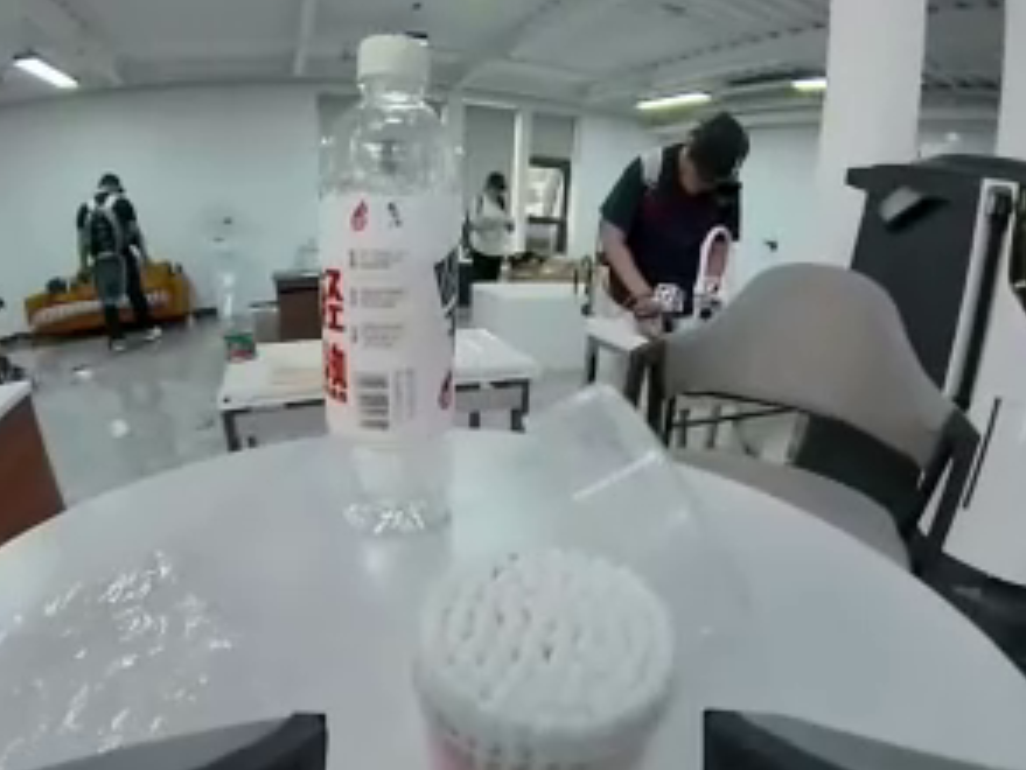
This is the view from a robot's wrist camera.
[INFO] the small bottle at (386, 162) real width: 5.6cm
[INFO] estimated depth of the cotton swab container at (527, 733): 8.0cm
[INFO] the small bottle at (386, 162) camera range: 19.1cm
